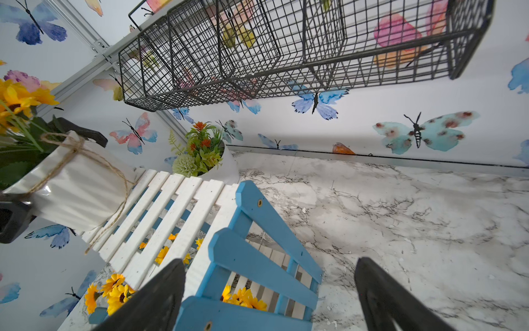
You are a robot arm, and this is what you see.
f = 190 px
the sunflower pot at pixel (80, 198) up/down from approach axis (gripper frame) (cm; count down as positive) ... 3.2
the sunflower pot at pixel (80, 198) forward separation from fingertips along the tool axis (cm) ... 10.0
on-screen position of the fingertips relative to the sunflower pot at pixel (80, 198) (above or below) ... below
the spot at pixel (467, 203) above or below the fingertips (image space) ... above
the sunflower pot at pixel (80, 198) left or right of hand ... left
